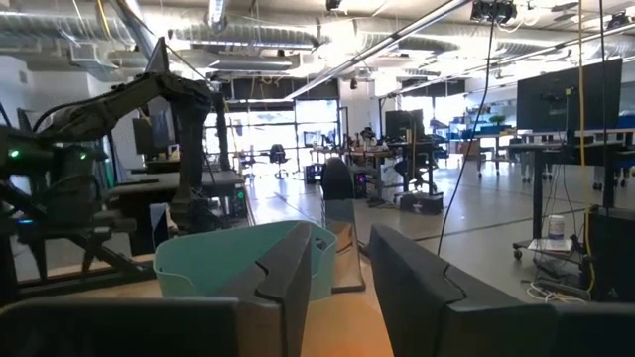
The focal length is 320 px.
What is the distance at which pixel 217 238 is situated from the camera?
575mm

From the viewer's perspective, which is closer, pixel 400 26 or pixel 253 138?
pixel 400 26

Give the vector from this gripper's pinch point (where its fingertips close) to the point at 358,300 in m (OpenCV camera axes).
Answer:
(0.064, 0.186, 0.432)

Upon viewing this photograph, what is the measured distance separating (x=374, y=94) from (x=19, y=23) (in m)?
4.758

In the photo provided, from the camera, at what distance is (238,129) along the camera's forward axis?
17.204ft

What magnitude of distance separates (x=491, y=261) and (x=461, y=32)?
3731 millimetres

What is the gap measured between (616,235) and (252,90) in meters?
4.878

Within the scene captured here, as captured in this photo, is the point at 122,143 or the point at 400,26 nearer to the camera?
the point at 400,26

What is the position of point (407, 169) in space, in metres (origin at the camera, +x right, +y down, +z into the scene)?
(1.250, -0.149, 4.320)

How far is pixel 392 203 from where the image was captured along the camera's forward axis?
4.523 m

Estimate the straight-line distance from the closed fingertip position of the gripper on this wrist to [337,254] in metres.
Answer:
0.498

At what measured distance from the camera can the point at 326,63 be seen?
5311 mm

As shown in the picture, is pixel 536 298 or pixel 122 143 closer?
pixel 536 298

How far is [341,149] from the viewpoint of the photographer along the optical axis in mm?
5468

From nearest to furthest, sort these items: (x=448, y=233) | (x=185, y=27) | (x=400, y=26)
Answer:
(x=448, y=233) < (x=185, y=27) < (x=400, y=26)

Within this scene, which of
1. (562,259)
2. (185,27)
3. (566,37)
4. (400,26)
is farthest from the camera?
(566,37)

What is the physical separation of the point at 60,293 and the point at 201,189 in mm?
336

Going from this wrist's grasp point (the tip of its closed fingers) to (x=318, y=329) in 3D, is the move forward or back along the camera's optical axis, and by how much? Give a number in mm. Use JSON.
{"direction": "forward", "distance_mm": 360}

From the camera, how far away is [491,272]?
7.971 feet

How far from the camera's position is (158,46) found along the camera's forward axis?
3.543 feet

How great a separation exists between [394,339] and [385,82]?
5956 millimetres

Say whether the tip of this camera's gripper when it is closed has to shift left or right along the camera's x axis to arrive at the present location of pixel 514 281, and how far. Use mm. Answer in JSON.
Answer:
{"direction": "right", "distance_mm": 1420}

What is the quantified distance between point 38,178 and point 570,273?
9.566 ft

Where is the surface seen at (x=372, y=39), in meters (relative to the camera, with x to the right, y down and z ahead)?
(0.804, -1.953, 4.422)

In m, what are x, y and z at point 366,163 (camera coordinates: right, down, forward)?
(0.820, -0.268, 5.056)

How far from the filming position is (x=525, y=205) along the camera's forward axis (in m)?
4.167

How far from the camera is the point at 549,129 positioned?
2.486 m
